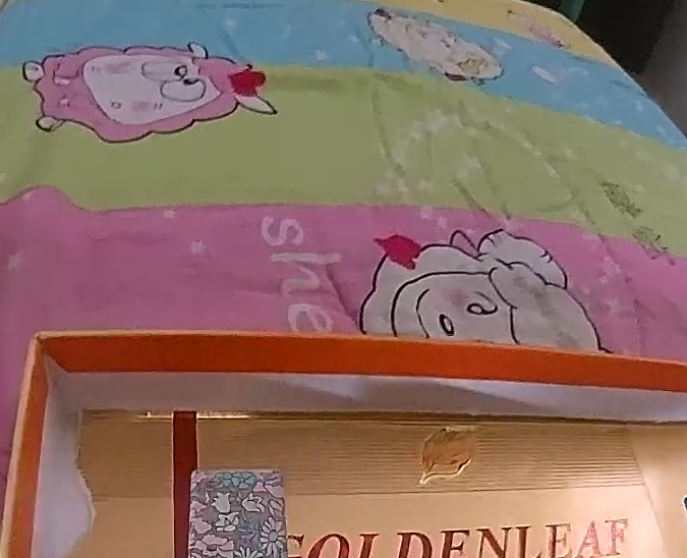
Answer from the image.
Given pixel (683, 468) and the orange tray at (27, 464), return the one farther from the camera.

Pixel (683, 468)

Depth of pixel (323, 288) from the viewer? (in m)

Roughly 0.212 meters

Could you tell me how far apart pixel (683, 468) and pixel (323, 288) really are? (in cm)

Roughly 14.2 centimeters

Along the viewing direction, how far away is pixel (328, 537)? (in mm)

Roughly 147 millimeters

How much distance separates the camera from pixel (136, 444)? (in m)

Roughly 0.153 meters

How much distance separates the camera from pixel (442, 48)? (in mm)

Roughly 408 millimeters

